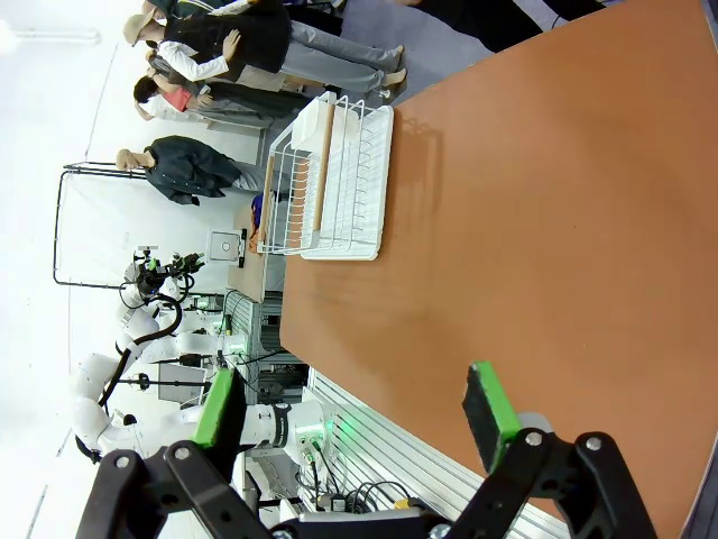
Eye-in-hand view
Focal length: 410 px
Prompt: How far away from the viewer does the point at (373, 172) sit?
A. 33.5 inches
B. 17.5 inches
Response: A

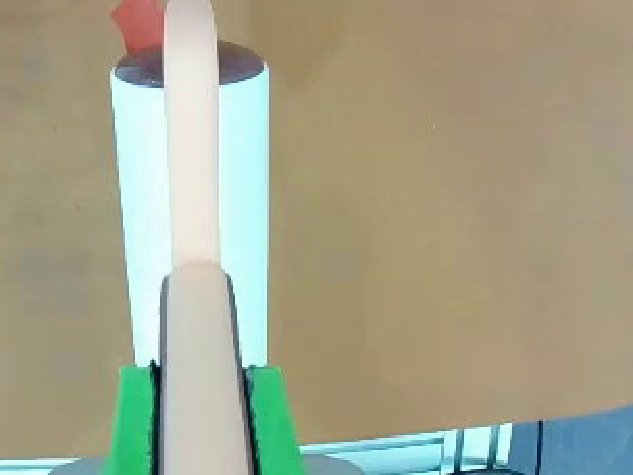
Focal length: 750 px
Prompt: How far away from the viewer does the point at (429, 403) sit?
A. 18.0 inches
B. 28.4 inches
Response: A

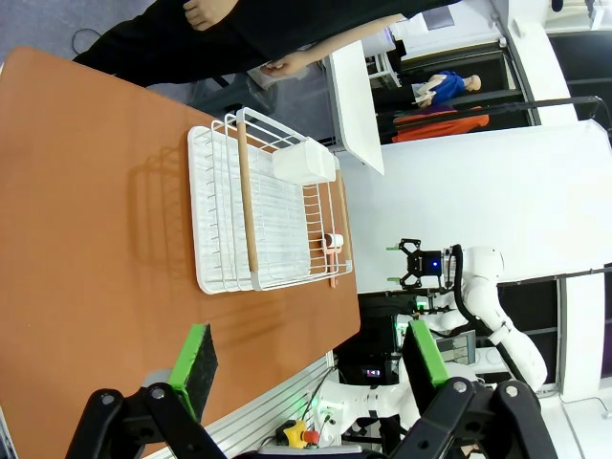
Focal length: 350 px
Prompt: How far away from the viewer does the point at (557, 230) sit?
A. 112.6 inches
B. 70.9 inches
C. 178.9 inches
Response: B

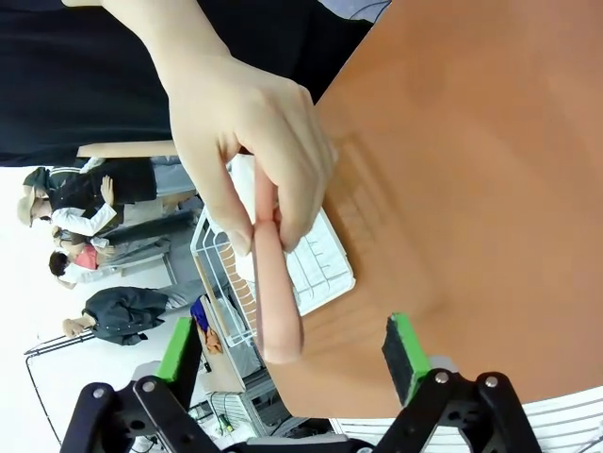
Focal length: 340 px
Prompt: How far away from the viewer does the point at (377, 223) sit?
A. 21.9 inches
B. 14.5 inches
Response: A

